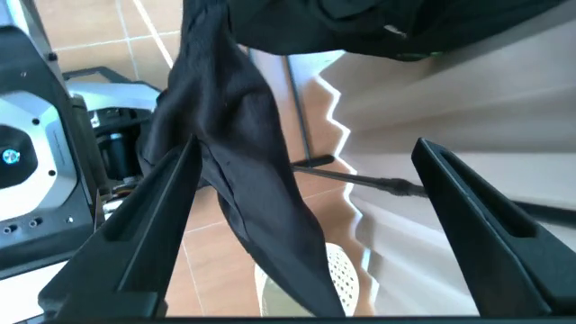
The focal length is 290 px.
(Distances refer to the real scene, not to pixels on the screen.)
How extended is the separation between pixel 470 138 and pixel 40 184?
79.6 centimetres

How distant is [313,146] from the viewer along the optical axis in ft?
4.38

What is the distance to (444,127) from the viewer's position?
74.6 centimetres

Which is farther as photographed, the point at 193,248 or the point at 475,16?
the point at 193,248

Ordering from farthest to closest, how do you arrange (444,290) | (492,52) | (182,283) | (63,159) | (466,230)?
(182,283) > (444,290) > (492,52) > (63,159) > (466,230)

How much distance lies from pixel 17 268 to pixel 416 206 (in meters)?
0.94

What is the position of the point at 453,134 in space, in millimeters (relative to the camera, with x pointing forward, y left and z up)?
(721, -418, 68)

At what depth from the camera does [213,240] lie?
1311mm

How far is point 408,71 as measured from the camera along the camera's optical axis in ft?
2.57

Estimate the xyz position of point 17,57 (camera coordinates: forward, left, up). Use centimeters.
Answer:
(32.5, 30.4, 11.9)

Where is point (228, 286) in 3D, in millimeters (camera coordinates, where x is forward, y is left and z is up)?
(1338, 267, -577)

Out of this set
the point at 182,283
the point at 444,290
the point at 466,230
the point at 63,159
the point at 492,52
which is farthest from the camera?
the point at 182,283

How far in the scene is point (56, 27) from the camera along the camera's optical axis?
40.47 inches

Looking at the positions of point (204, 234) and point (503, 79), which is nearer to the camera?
point (503, 79)

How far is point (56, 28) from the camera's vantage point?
1.03 m

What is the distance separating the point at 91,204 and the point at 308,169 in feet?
3.23

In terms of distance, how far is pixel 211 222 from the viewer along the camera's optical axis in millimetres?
1301

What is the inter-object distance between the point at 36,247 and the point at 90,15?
1048 mm

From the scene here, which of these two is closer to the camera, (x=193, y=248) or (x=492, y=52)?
(x=492, y=52)

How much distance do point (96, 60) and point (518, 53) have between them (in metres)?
1.26

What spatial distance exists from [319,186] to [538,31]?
3.257ft

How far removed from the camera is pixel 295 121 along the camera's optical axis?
1310 mm

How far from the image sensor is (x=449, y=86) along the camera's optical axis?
678 millimetres
